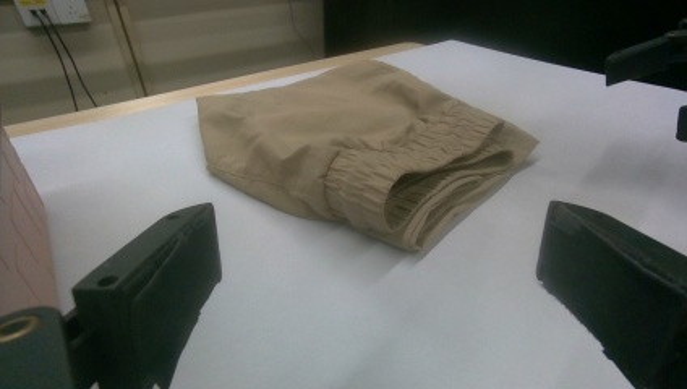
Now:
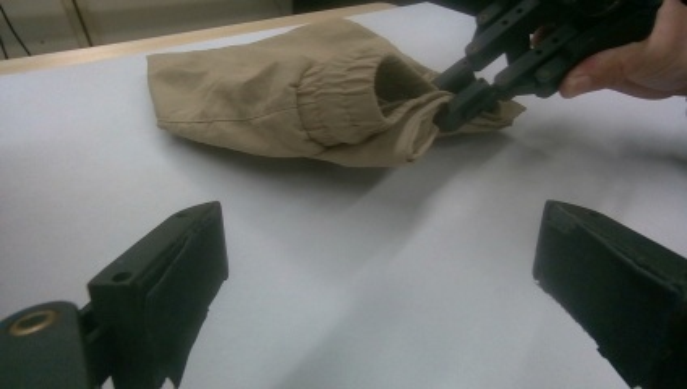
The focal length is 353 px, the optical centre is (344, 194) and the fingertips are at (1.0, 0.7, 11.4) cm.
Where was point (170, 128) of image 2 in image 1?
[218, 175]
